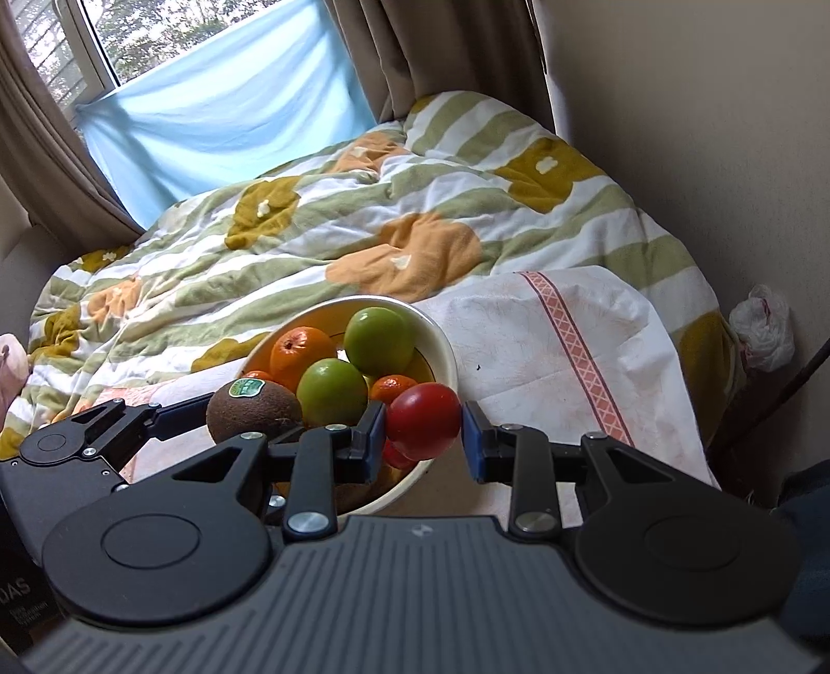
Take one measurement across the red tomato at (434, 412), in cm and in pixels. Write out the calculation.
Real size ≈ 2.8 cm
Edges: (394, 444), (456, 395)
Apparent size = √((456 − 394)² + (444 − 395)²) = 79 px
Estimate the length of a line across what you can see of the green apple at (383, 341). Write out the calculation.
Real size ≈ 5.3 cm
Edges: (343, 341), (413, 341)
Apparent size = 413 − 343 = 70 px
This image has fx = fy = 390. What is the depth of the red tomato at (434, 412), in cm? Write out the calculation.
Distance from the camera = focal length × real size / apparent size = 390 × 2.8 / 79 = 13.8 cm
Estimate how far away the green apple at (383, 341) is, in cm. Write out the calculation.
Distance from the camera = focal length × real size / apparent size = 390 × 5.3 / 70 = 29.5 cm
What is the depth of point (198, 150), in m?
1.263
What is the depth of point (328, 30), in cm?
106.9
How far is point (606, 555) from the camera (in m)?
0.045
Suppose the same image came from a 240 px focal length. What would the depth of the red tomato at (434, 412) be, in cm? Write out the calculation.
Distance from the camera = focal length × real size / apparent size = 240 × 2.8 / 79 = 8.5 cm
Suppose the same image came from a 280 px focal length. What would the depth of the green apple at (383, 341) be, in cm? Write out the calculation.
Distance from the camera = focal length × real size / apparent size = 280 × 5.3 / 70 = 21.2 cm
